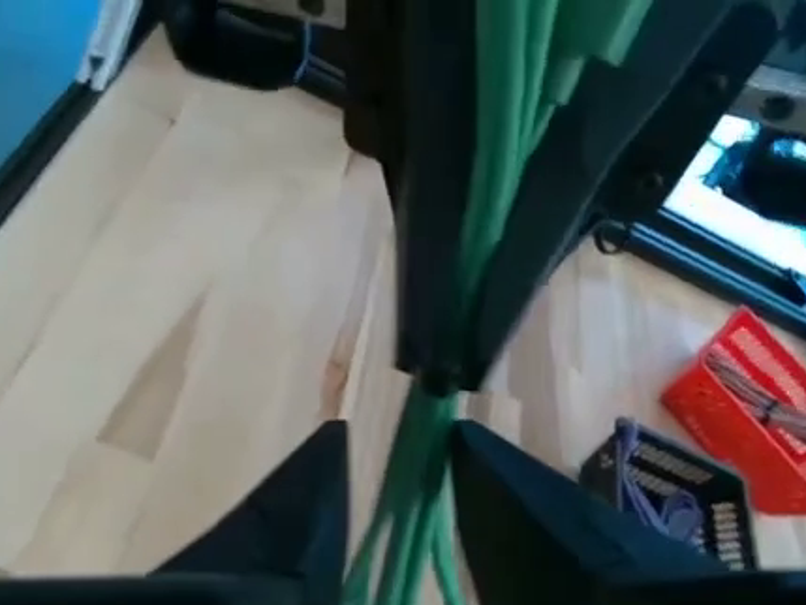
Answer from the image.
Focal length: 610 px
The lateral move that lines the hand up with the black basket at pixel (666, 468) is 8.3 inches to the right.
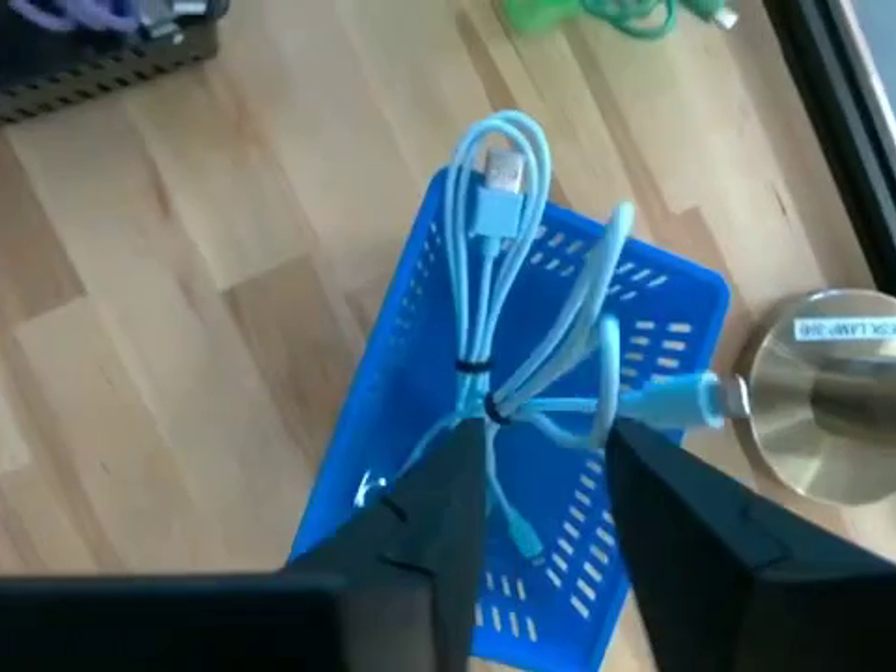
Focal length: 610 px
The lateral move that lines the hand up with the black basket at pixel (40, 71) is 5.9 inches to the left.
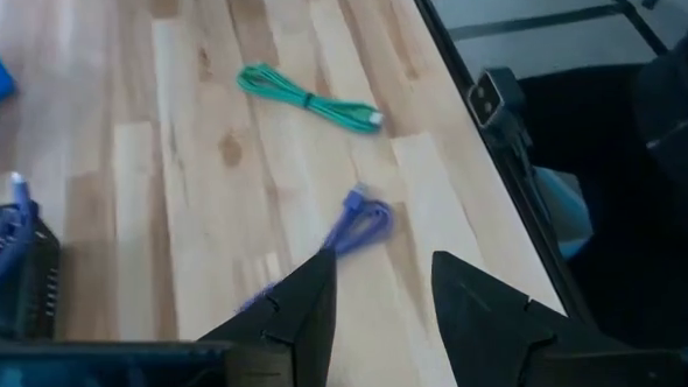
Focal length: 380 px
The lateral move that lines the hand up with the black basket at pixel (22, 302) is 9.2 inches to the left.
